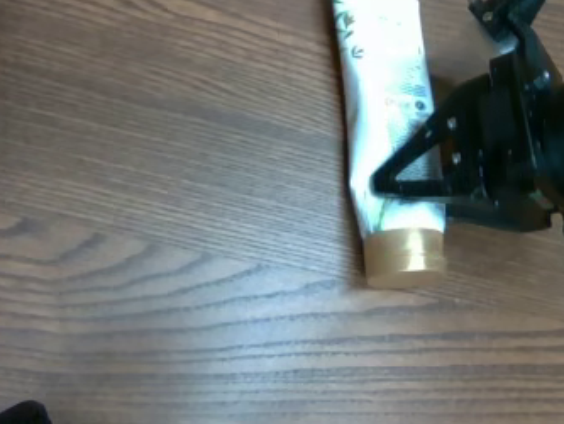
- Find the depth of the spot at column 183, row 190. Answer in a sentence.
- I'd estimate 33.7 cm.
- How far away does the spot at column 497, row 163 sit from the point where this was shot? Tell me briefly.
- Close to 26.5 cm.
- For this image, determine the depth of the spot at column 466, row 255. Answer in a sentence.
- The depth is 35.7 cm.
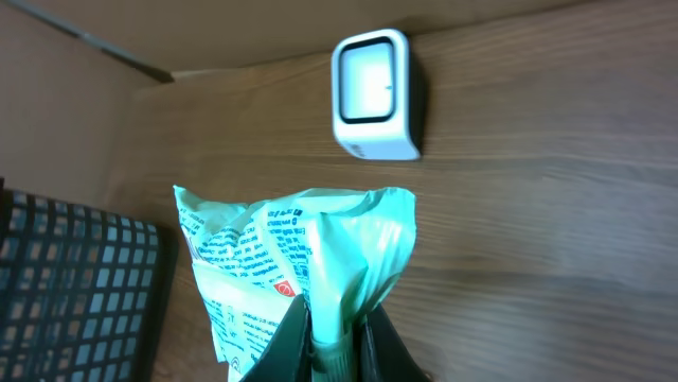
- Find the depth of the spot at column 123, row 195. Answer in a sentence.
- I'd estimate 81.4 cm.
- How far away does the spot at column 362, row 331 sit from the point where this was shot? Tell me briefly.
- Close to 7.8 cm.
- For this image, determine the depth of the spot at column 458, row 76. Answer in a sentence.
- The depth is 38.8 cm.
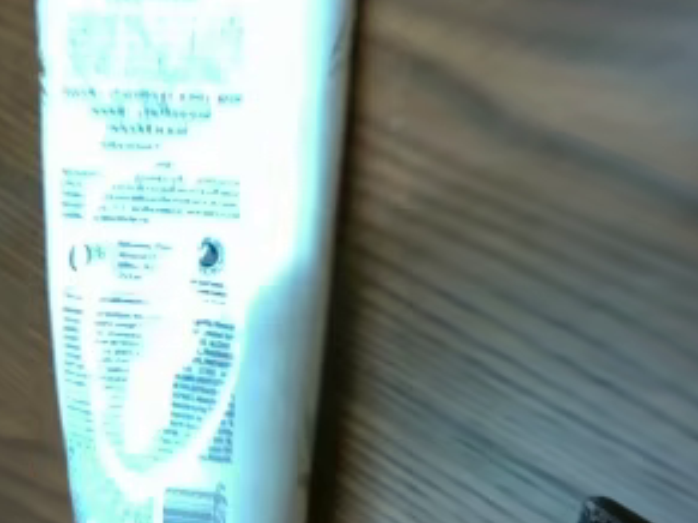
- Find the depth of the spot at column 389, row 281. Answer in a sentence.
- I'd estimate 16.5 cm.
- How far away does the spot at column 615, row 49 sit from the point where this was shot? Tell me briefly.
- Close to 13.1 cm.
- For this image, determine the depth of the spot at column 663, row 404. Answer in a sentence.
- The depth is 14.3 cm.
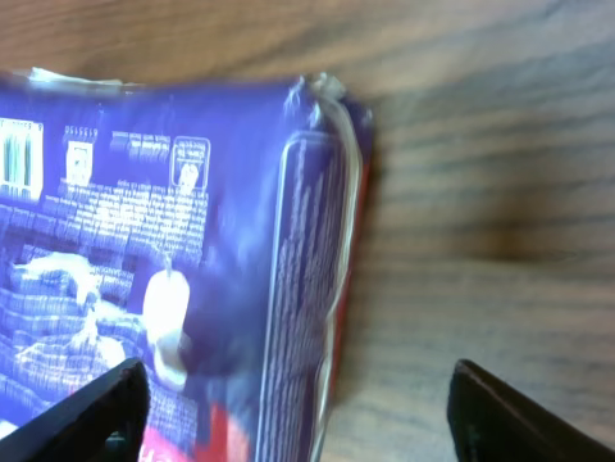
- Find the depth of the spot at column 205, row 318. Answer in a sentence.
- I'd estimate 10.3 cm.
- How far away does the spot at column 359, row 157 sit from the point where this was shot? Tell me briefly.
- Close to 12.3 cm.
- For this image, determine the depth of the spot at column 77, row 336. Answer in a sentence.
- The depth is 12.1 cm.
